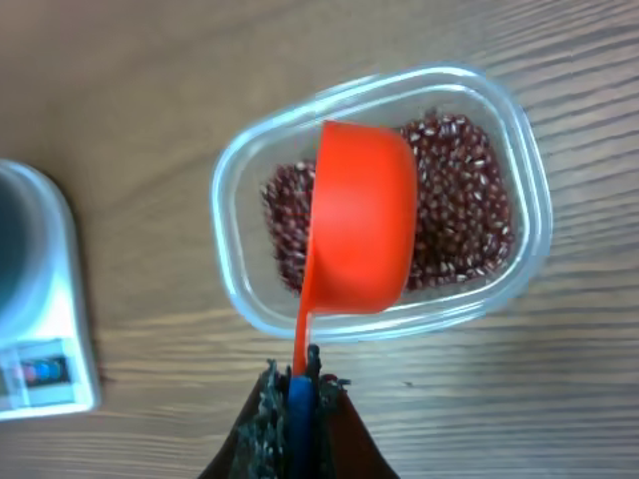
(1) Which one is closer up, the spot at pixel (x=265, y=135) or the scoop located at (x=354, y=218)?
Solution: scoop located at (x=354, y=218)
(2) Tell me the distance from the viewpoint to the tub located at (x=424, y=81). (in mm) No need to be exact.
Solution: 200
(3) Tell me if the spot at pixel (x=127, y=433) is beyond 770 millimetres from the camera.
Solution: No
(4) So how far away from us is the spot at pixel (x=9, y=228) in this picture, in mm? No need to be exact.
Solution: 310
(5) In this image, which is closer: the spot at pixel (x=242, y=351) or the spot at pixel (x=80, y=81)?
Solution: spot at pixel (x=242, y=351)
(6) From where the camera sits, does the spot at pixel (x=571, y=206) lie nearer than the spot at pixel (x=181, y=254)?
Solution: Yes
